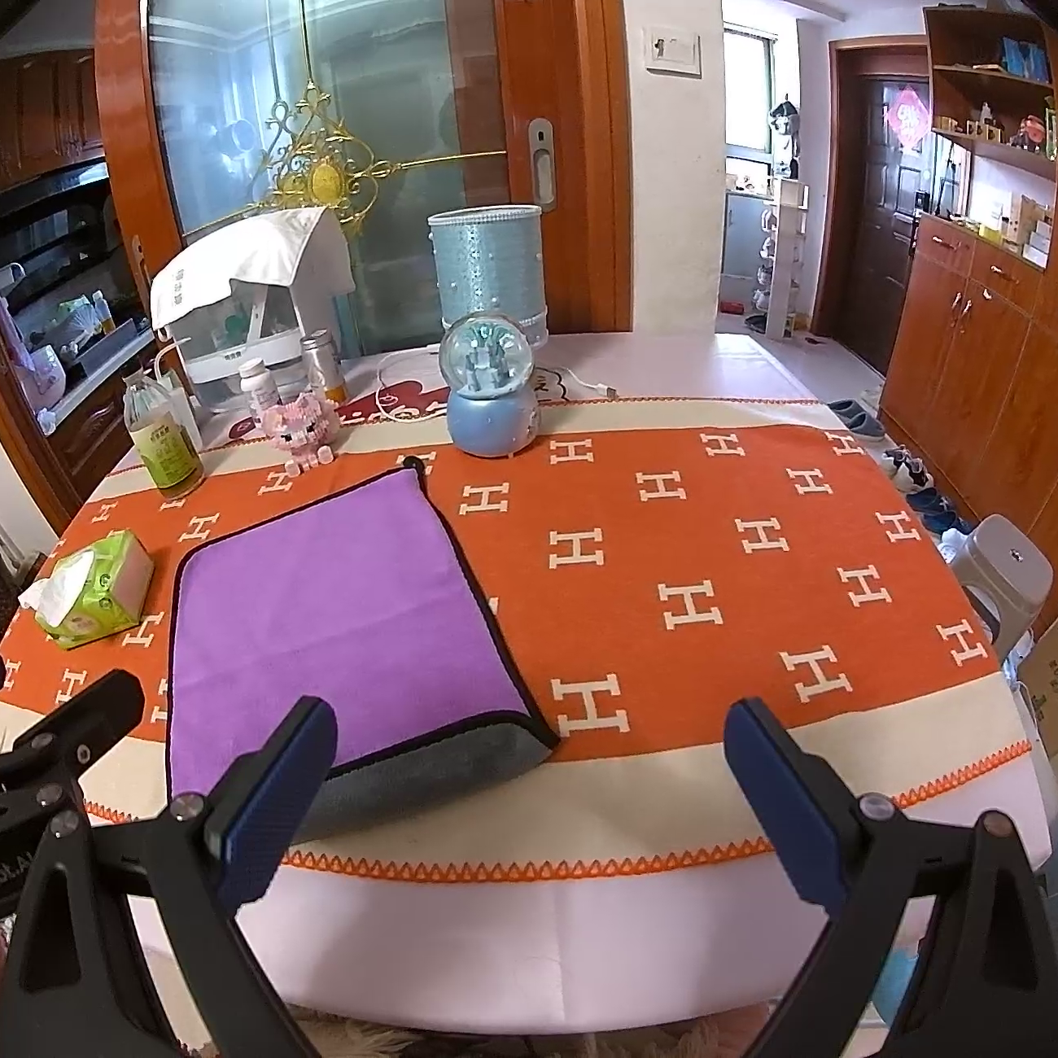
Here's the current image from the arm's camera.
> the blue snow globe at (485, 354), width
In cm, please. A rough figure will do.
8
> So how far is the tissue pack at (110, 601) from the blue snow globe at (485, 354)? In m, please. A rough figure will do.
0.46
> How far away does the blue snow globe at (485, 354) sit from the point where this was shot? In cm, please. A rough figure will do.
47
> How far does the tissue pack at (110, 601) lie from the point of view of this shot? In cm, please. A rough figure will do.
36
